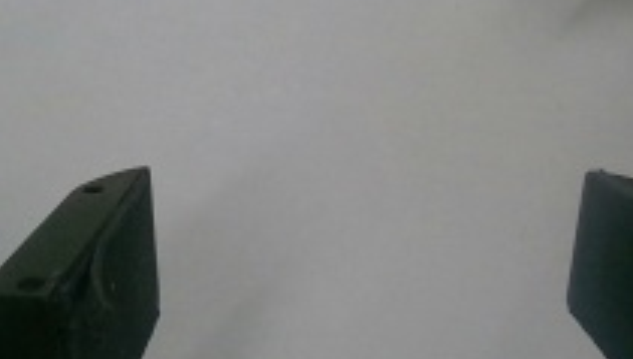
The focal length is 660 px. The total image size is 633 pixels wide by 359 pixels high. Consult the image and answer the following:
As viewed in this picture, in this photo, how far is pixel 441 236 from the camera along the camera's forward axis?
202 millimetres

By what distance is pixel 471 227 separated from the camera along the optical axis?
208 millimetres

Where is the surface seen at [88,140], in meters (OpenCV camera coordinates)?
(-0.063, -0.011, 0.179)

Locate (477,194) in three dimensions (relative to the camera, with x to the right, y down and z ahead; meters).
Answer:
(0.052, 0.005, 0.215)

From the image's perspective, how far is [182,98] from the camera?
0.196 m

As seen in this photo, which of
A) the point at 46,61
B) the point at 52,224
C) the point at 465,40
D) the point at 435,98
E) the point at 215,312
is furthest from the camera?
the point at 465,40

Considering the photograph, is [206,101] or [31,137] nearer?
[31,137]

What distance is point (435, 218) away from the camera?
20.5 cm

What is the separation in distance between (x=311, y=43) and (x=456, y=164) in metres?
0.063

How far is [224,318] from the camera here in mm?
166

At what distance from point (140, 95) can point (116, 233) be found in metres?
0.114

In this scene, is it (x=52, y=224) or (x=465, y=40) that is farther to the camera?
(x=465, y=40)

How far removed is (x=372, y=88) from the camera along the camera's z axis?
0.732 feet

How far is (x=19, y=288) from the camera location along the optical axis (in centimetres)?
6.8

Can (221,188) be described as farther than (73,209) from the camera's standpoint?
Yes

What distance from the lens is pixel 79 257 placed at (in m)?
0.075

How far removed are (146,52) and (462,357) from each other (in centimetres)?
13.0

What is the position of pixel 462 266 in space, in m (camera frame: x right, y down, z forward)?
(0.044, 0.027, 0.199)

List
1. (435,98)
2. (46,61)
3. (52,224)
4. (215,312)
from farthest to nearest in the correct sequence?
(435,98) > (46,61) > (215,312) > (52,224)

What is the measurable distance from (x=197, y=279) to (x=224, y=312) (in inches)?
0.44

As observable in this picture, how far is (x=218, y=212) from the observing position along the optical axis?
0.181 meters

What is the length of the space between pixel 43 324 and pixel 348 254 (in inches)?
4.99

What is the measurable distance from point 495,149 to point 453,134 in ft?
0.053
